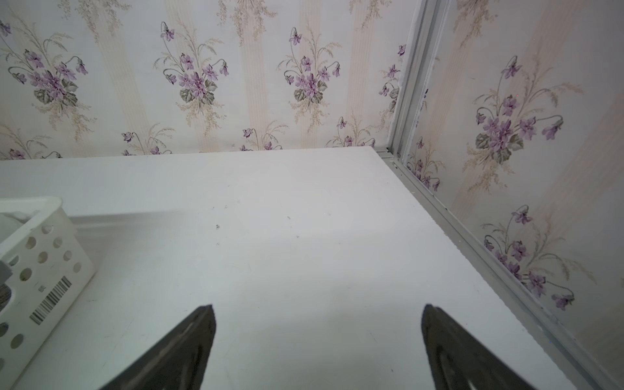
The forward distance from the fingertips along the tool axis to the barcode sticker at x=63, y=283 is 6.8 cm.
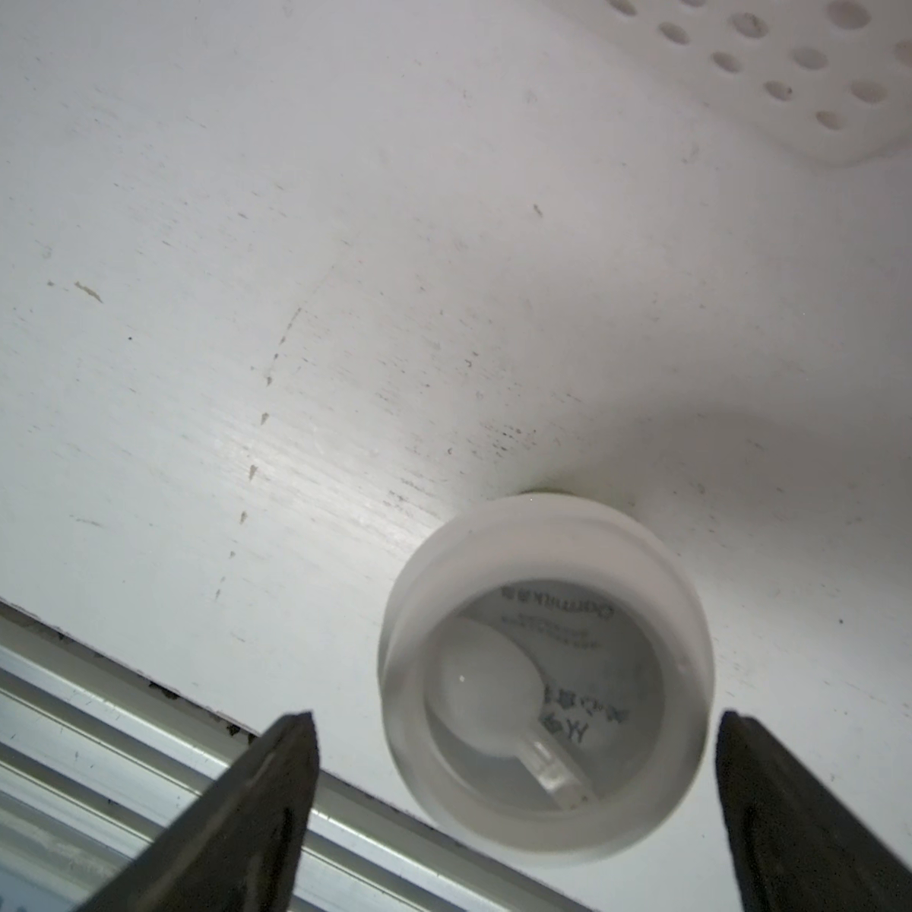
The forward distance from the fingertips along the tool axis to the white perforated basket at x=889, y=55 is 5.6 cm.
